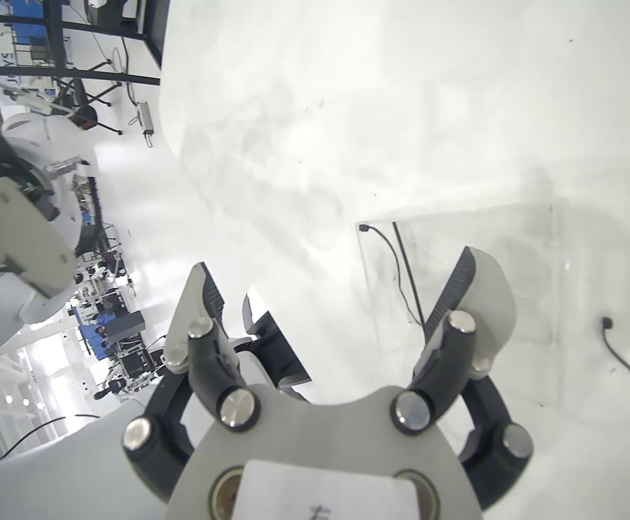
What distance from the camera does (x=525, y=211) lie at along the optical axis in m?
0.12

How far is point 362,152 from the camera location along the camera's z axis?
0.552 feet

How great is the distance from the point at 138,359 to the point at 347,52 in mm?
4943

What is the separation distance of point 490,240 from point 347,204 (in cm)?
9.9

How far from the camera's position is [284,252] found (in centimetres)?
25.9

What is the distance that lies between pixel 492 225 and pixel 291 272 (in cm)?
18.8

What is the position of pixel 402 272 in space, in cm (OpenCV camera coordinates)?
(6.2, 2.0, 17.2)

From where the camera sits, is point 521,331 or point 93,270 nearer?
point 521,331

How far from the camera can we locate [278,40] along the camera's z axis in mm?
188

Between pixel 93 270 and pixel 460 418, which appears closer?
pixel 460 418

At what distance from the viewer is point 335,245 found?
8.16 inches

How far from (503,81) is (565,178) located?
0.06 metres

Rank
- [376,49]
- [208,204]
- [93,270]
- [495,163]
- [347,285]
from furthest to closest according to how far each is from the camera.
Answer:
[93,270] > [208,204] > [347,285] > [376,49] > [495,163]

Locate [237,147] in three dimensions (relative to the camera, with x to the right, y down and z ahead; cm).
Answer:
(-9.1, -11.1, 26.1)

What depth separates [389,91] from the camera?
0.479 ft

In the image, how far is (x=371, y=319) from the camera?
0.20 metres

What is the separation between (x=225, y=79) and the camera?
245 millimetres
